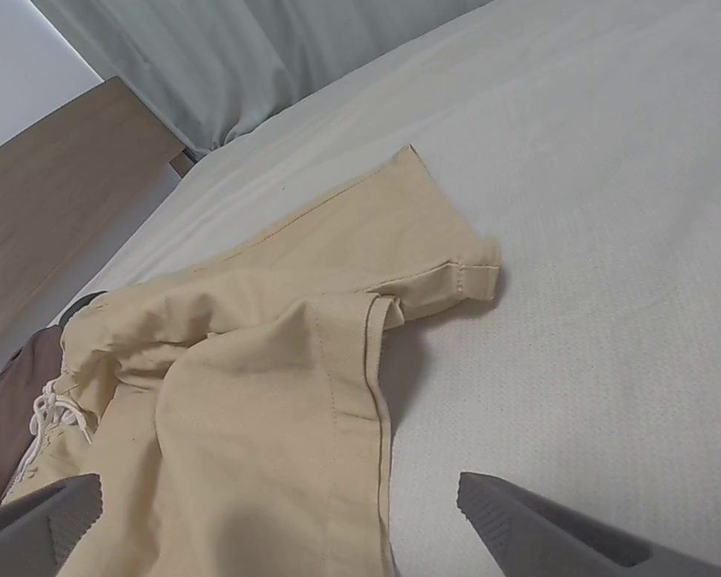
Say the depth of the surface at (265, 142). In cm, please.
It's about 86.7 centimetres away.

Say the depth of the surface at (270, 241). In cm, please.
It's about 38.1 centimetres away.

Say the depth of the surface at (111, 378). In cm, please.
It's about 27.2 centimetres away.

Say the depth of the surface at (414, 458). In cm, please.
It's about 15.1 centimetres away.

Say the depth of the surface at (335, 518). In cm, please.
It's about 13.9 centimetres away.

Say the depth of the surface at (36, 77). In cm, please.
It's about 89.0 centimetres away.

